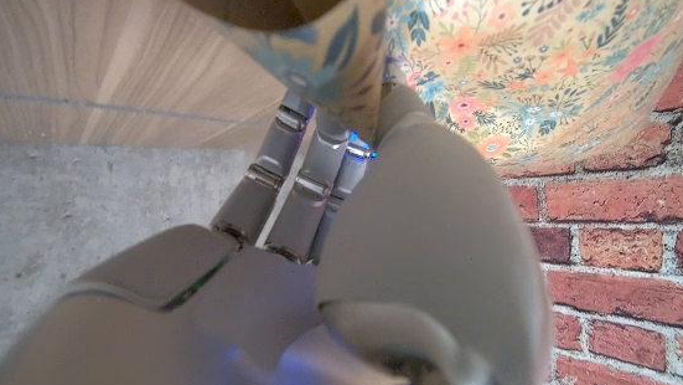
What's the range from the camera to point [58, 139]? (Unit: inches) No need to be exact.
Roughly 18 inches
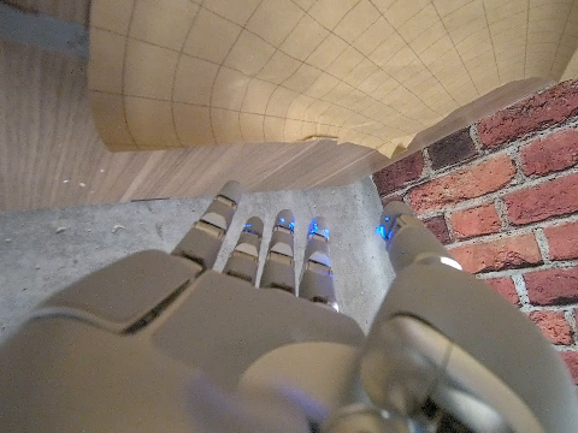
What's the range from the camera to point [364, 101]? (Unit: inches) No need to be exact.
Roughly 11 inches
